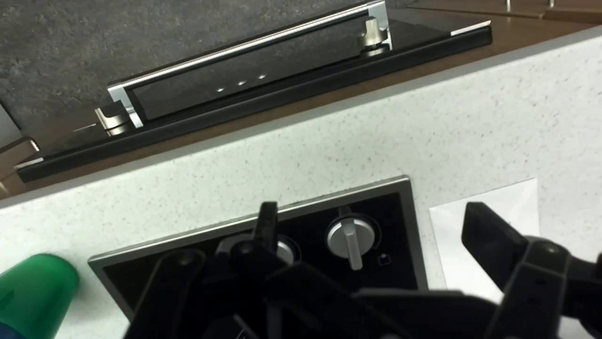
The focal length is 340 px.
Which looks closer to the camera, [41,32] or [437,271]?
[437,271]

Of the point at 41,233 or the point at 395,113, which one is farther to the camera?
the point at 41,233

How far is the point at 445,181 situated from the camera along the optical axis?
29.3 centimetres

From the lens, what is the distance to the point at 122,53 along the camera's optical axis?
3.631ft

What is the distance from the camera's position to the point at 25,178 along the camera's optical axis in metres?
0.44

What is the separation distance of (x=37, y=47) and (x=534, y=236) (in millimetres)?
1392

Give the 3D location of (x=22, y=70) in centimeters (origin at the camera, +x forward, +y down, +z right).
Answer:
(113.2, -32.7, -91.8)

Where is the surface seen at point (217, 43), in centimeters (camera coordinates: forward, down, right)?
(109.1, -40.0, -26.9)

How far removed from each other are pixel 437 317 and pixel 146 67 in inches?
48.43

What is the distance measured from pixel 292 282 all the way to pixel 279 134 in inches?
7.55

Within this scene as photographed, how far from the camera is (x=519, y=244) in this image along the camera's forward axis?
123mm

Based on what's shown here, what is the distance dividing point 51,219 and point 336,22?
0.43m

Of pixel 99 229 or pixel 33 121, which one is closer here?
pixel 99 229

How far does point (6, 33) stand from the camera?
1.08 metres

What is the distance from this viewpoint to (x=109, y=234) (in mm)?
317

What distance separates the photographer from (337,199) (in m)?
0.30

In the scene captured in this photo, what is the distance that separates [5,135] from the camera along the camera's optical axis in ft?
3.77

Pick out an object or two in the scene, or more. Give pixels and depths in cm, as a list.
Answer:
- cups (40, 289): 29.2 cm
- oven handle (244, 49): 52.6 cm
